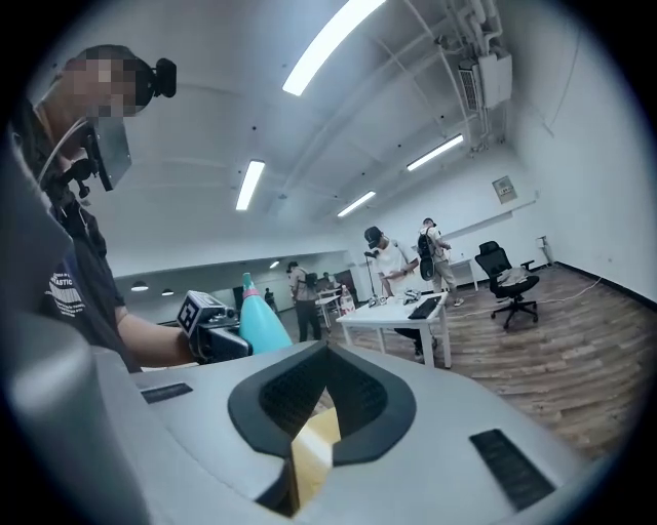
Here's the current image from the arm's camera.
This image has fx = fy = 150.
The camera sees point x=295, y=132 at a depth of 241.6 cm.
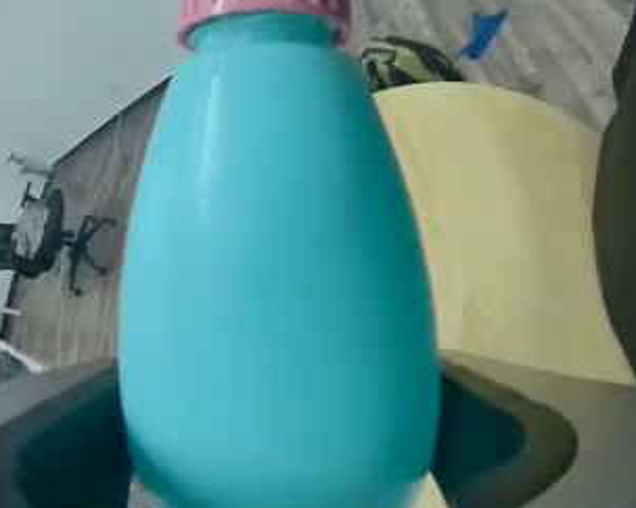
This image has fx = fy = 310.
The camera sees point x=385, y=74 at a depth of 96.0 cm.
